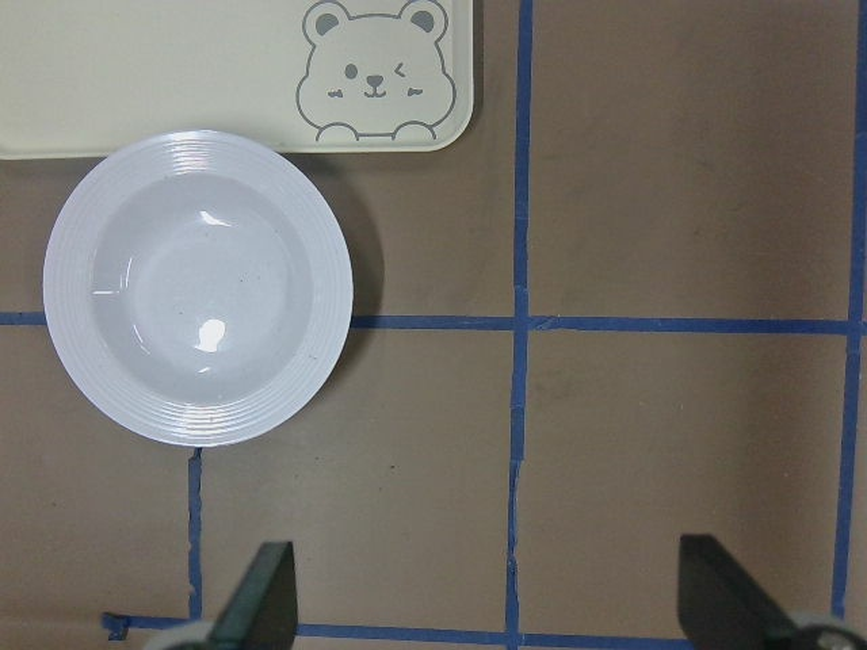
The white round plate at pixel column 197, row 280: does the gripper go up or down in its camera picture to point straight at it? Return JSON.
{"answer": "up"}
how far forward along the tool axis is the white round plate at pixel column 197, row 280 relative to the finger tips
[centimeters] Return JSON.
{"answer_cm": 31.5}
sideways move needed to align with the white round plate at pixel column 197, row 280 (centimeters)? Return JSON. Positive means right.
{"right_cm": -19.1}
